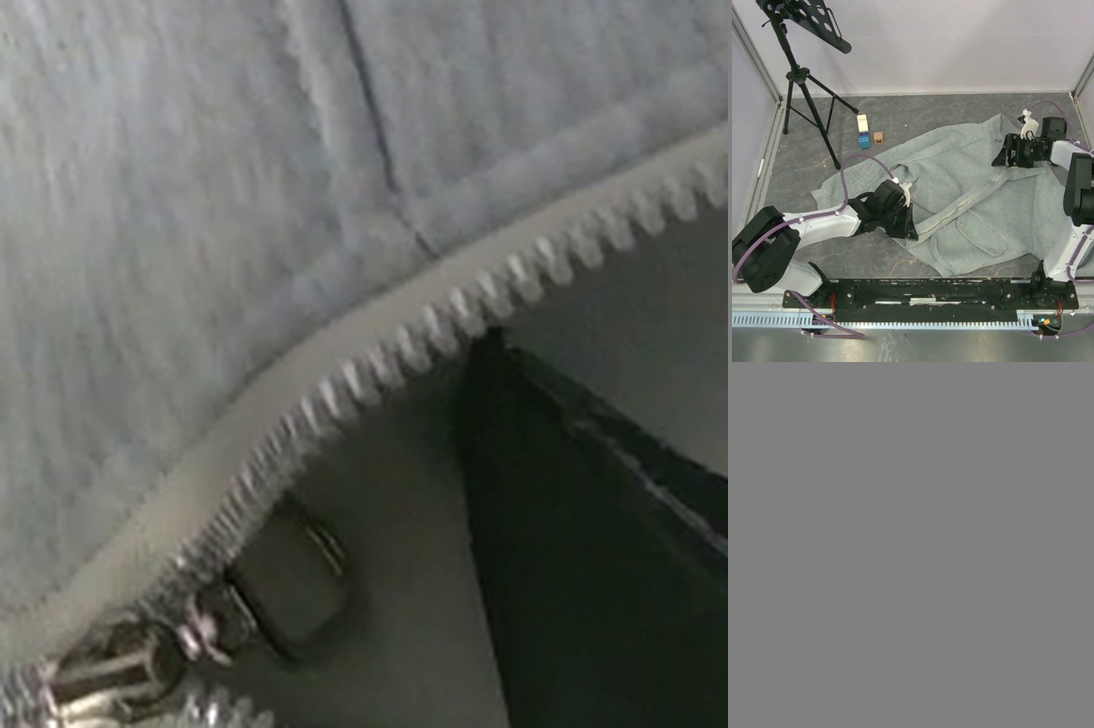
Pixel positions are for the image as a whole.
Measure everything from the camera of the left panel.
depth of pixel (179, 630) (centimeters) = 14.5
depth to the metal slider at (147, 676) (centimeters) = 14.3
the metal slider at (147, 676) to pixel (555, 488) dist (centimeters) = 4.3
